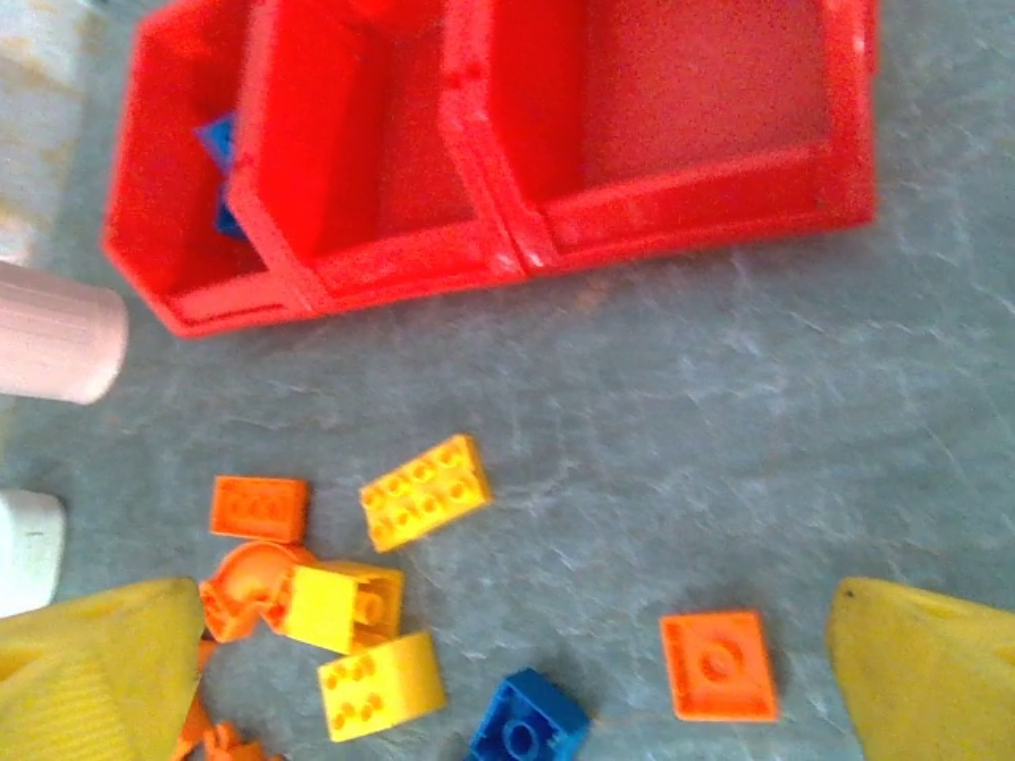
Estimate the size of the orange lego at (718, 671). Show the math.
True size ≈ 3.2 cm
Opposite edges: (715, 614), (722, 720)
Size in the image = √((722 − 715)² + (720 − 614)²) = 106 px
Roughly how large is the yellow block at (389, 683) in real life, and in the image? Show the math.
True size ≈ 5.6 cm
Opposite edges: (323, 707), (438, 667)
Size in the image = √((438 − 323)² + (707 − 667)²) = 122 px
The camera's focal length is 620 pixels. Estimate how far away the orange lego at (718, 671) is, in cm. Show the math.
Distance from the camera = focal length × true size ÷ size in the image = 620 × 3.2 ÷ 106 = 18.7 cm
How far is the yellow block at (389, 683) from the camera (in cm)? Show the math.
Distance from the camera = focal length × true size ÷ size in the image = 620 × 5.6 ÷ 122 = 28.5 cm
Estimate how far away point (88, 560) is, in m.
0.430
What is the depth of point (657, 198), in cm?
20.9
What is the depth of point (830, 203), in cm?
18.8
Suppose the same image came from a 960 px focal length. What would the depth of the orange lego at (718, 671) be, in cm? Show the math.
Distance from the camera = focal length × true size ÷ size in the image = 960 × 3.2 ÷ 106 = 29.0 cm
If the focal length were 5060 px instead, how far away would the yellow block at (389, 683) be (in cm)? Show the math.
Distance from the camera = focal length × true size ÷ size in the image = 5060 × 5.6 ÷ 122 = 232.3 cm
